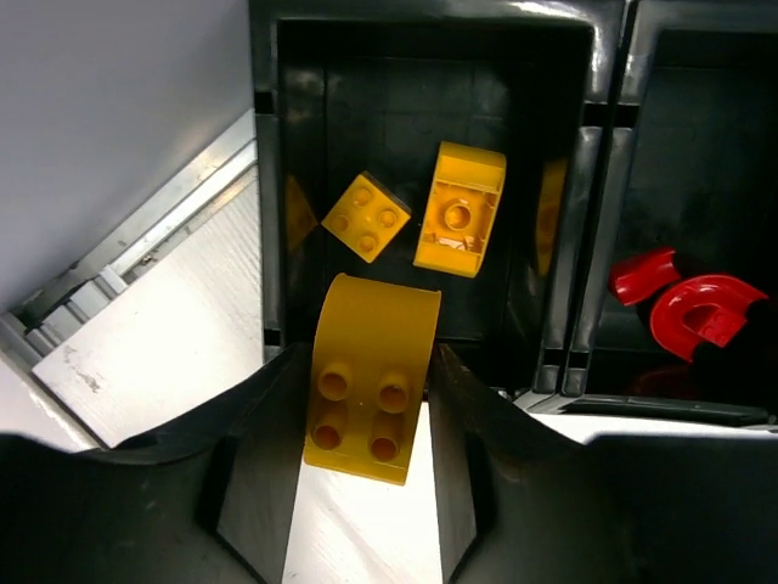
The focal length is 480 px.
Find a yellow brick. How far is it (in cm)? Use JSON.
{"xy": [368, 215], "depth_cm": 23.1}
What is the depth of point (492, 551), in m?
0.068
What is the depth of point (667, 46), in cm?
17.2
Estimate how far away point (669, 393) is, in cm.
22.9
